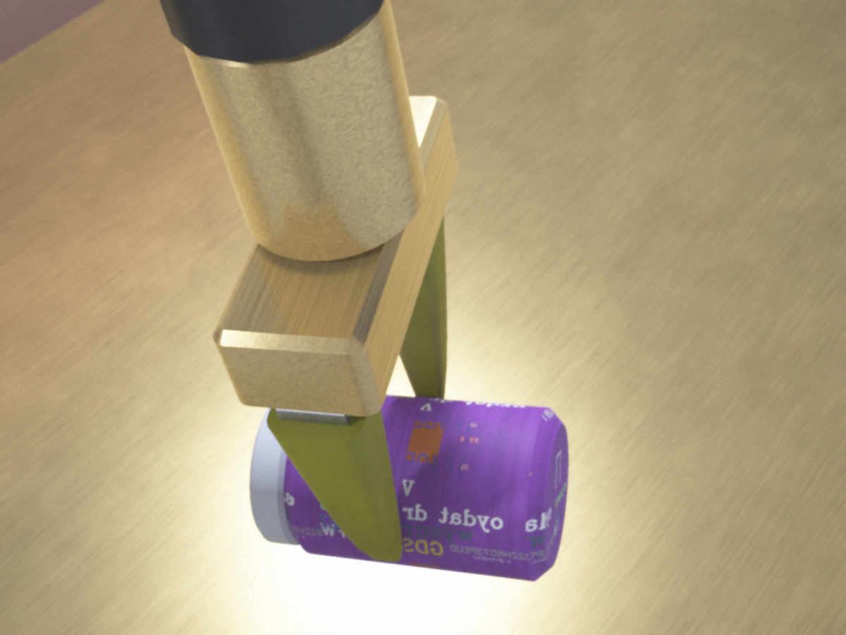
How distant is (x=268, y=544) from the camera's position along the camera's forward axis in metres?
0.625

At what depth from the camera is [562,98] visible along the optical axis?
86.1 centimetres

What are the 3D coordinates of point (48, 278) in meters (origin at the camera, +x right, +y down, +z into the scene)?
(-0.236, -0.025, 0.746)

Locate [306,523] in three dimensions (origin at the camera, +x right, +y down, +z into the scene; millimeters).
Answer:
(-46, 81, 467)

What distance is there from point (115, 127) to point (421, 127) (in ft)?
1.629

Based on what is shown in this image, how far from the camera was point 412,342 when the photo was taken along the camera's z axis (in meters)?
0.476

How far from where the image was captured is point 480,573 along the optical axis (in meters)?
0.464

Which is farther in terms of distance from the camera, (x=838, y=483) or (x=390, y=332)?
(x=838, y=483)

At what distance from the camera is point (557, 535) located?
47.8cm

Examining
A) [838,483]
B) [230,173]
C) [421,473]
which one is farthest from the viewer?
[838,483]

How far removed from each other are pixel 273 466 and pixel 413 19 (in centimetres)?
54.1

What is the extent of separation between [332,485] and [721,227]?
0.460 m

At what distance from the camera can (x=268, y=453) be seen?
47.2 centimetres

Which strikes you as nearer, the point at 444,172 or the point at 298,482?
the point at 444,172

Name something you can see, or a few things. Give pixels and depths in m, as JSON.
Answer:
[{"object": "jar", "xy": [447, 489], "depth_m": 0.448}]

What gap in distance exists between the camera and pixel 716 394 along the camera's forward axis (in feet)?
2.259

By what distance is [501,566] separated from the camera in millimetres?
454

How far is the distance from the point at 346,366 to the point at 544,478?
0.132m
